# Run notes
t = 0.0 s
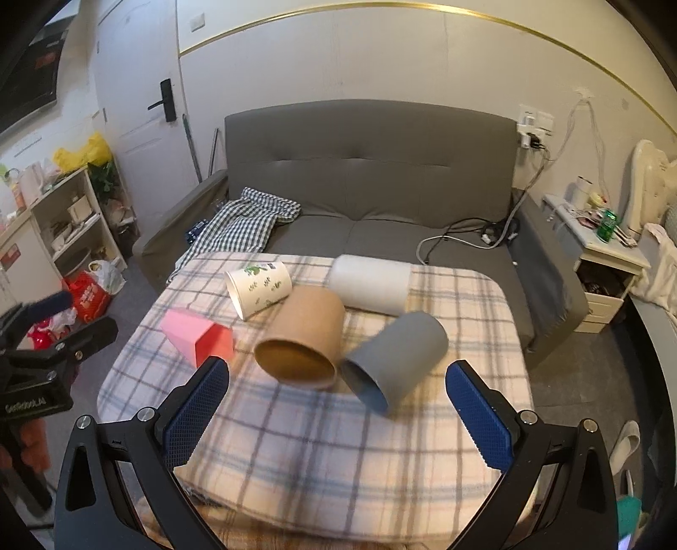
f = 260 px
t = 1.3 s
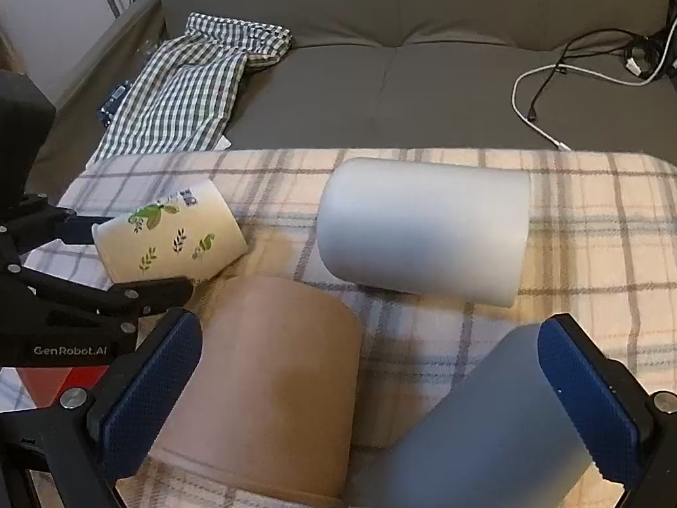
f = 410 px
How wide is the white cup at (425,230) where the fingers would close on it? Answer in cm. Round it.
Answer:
It's about 7 cm across.
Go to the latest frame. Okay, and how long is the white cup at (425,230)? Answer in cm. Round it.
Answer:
It's 10 cm long.
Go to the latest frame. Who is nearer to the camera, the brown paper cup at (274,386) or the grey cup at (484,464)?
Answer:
The closer one is the grey cup.
